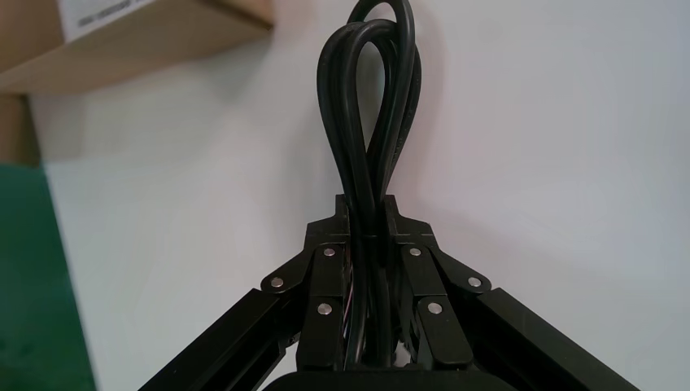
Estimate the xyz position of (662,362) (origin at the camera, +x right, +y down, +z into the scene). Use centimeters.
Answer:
(13.7, 7.1, 15.2)

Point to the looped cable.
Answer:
(369, 175)

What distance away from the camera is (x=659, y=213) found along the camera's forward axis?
0.463 ft

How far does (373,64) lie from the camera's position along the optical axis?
0.577 ft

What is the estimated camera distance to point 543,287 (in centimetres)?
16.5

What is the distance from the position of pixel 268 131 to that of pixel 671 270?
0.20 m

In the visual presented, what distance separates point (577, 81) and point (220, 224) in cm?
21.9

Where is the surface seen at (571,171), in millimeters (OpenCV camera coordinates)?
(97, -12, 151)

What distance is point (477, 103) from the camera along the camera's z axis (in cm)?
16.1

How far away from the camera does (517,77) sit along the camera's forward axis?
0.498 ft

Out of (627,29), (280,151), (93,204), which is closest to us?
(627,29)

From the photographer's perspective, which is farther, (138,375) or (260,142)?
(138,375)

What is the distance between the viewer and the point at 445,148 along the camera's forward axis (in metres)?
0.17

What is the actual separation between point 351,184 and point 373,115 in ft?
0.17

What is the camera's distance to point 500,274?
172 millimetres

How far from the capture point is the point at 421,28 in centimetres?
16.4

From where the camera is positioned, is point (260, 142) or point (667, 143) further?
point (260, 142)

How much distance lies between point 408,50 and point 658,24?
0.298 feet
